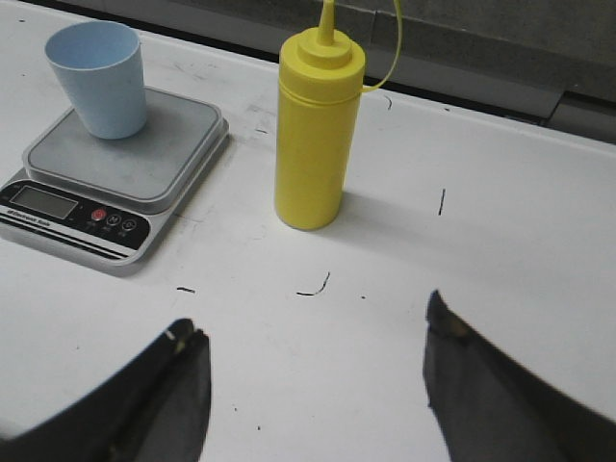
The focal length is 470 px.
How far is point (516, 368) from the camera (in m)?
0.085
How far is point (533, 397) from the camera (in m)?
0.075
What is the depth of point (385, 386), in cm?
35.9
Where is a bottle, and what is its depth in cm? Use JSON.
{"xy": [321, 62], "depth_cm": 32.1}
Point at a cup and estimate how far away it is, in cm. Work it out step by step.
Location: (94, 55)
Endpoints: (89, 21), (103, 138)
Apparent size = √((103 − 89)² + (138 − 21)²) = 118 px
True size ≈ 10.0 cm
Depth = focal length × true size / apparent size = 470 × 10.0 / 118 = 39.8 cm
